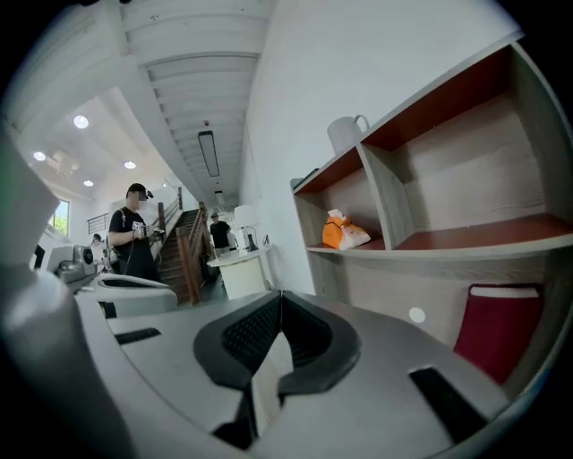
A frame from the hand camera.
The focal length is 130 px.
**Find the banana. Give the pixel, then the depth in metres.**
Not in view.

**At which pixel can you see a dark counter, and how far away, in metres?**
Can't see any dark counter.

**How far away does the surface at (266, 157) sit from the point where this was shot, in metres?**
1.11

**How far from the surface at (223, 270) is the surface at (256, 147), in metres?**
1.27

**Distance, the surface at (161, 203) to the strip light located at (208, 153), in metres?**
3.29

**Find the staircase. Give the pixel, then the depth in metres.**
(185, 250), 1.93 metres

